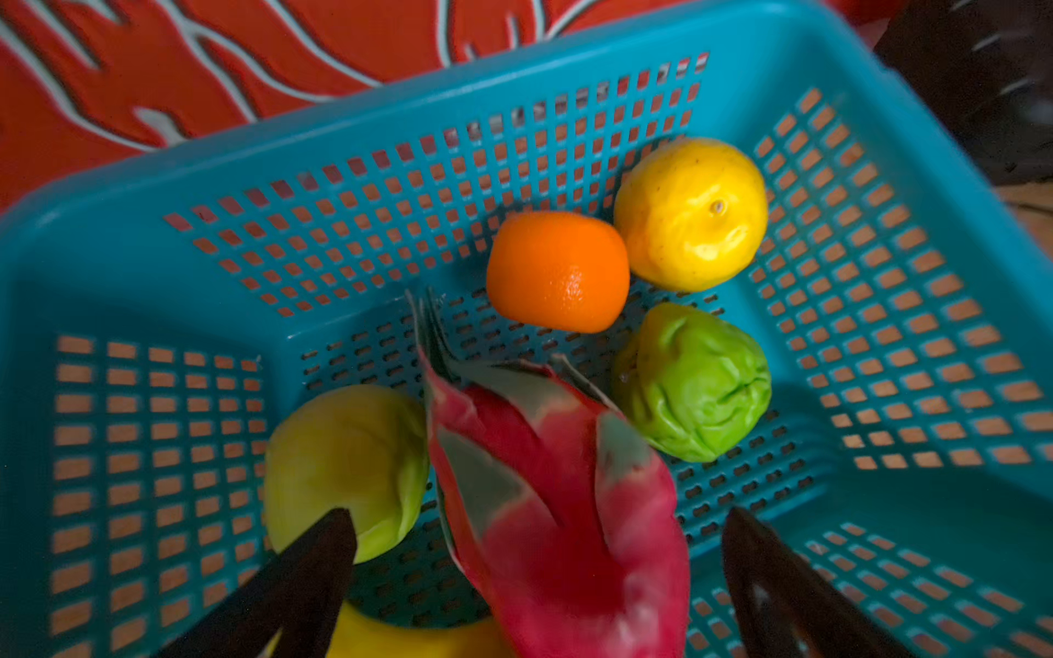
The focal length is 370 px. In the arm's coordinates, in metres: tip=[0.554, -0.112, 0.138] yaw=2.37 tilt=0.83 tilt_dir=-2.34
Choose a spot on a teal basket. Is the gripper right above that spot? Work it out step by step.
Teal basket: pixel (398, 113)
Spot straight below the gripper: (532, 515)
Gap right in the image ≈ -0.053 m
Gap up in the image ≈ 0.139 m
Image right, in the arm's axes = (cos(yaw), sin(yaw)) = (cos(2.37), sin(2.37)) = (-0.717, 0.697)
Image up, in the arm's axes = (-sin(yaw), cos(yaw)) = (-0.697, -0.717)
Move = gap right · image right + gap up · image up = -0.053 · (-0.717, 0.697) + 0.139 · (-0.697, -0.717) = (-0.059, -0.137) m
Goal = tip + move = (0.554, -0.112) + (-0.059, -0.137) = (0.495, -0.249) m
Distance to move = √((-0.059)² + (-0.137)²) = 0.149 m
Lined up (within 0.02 m)? 0.149 ≥ 0.02, so no
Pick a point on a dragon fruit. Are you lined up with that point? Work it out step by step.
Dragon fruit: pixel (547, 495)
Spot straight below the gripper: (532, 515)
Gap right in the image ≈ 0.006 m
Gap up in the image ≈ 0.006 m
Image right, in the arm's axes = (cos(yaw), sin(yaw)) = (cos(2.37), sin(2.37)) = (-0.717, 0.697)
Image up, in the arm's axes = (-sin(yaw), cos(yaw)) = (-0.697, -0.717)
Move = gap right · image right + gap up · image up = 0.006 · (-0.717, 0.697) + 0.006 · (-0.697, -0.717) = (-0.008, 0.000) m
Goal = tip + move = (0.554, -0.112) + (-0.008, 0.000) = (0.546, -0.112) m
Distance to move = √((-0.008)² + 0.000²) = 0.008 m
Lined up (within 0.02 m)? 0.008 < 0.02, so yes
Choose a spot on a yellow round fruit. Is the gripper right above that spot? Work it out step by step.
Yellow round fruit: pixel (690, 214)
Spot straight below the gripper: (532, 515)
Gap right in the image ≈ 0.076 m
Gap up in the image ≈ 0.117 m
Image right, in the arm's axes = (cos(yaw), sin(yaw)) = (cos(2.37), sin(2.37)) = (-0.717, 0.697)
Image up, in the arm's axes = (-sin(yaw), cos(yaw)) = (-0.697, -0.717)
Move = gap right · image right + gap up · image up = 0.076 · (-0.717, 0.697) + 0.117 · (-0.697, -0.717) = (-0.136, -0.031) m
Goal = tip + move = (0.554, -0.112) + (-0.136, -0.031) = (0.418, -0.143) m
Distance to move = √((-0.136)² + (-0.031)²) = 0.139 m
Lined up (within 0.02 m)? 0.139 ≥ 0.02, so no
